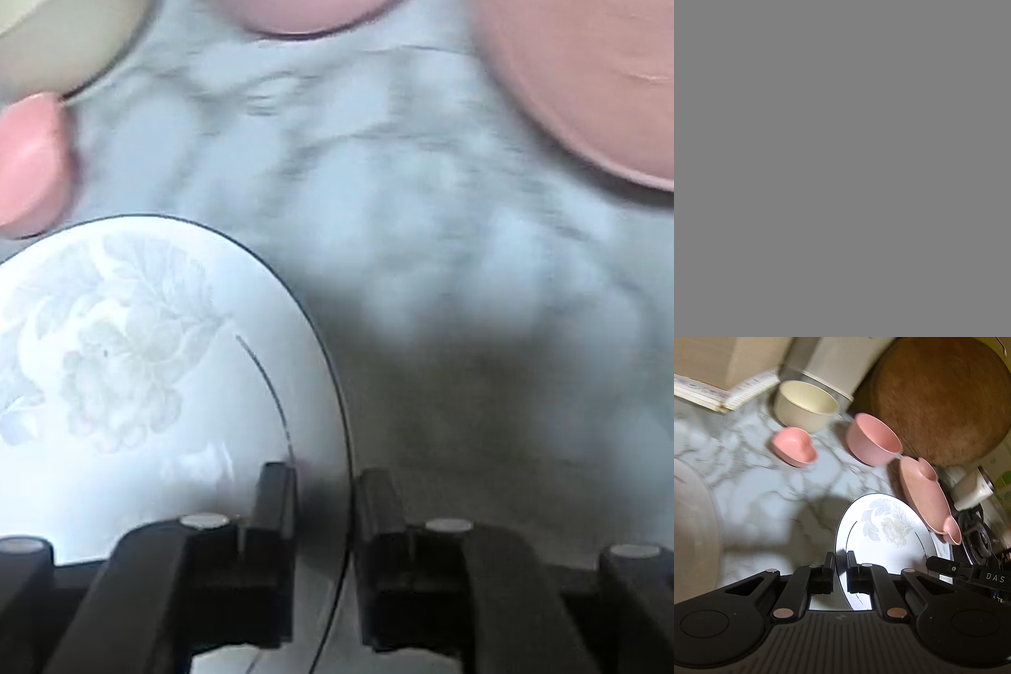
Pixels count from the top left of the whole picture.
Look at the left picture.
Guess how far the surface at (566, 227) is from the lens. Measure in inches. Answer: About 9.8 inches from the camera.
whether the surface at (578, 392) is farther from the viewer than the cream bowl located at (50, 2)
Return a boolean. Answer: false
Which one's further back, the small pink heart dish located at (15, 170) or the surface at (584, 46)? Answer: The small pink heart dish located at (15, 170), I'd say.
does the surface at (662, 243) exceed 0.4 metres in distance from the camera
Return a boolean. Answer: false
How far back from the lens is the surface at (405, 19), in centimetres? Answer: The depth is 32.0 centimetres.
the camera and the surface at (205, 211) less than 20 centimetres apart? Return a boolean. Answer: false
